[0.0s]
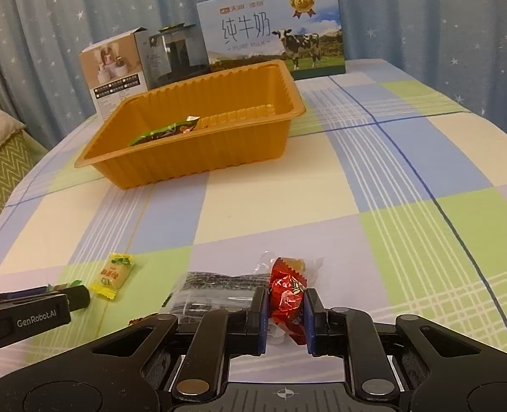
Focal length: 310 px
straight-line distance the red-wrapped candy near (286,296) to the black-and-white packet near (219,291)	75 mm
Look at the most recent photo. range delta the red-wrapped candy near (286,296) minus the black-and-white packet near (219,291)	-63 mm
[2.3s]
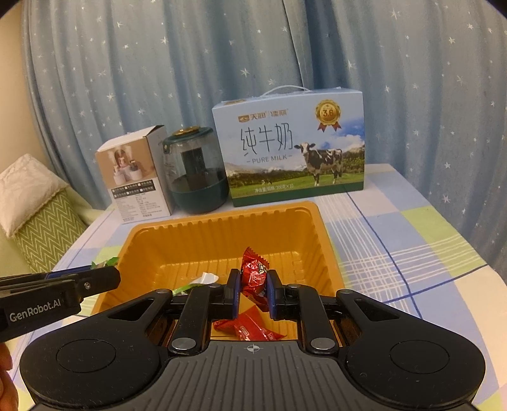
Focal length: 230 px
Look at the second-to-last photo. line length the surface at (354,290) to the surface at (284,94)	264 mm
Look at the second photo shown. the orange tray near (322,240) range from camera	252 mm
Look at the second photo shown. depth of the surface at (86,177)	1080 mm
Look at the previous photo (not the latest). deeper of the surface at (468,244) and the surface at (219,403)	The surface at (468,244)
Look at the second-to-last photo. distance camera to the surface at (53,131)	1263 mm
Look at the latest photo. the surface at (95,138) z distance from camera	919 mm
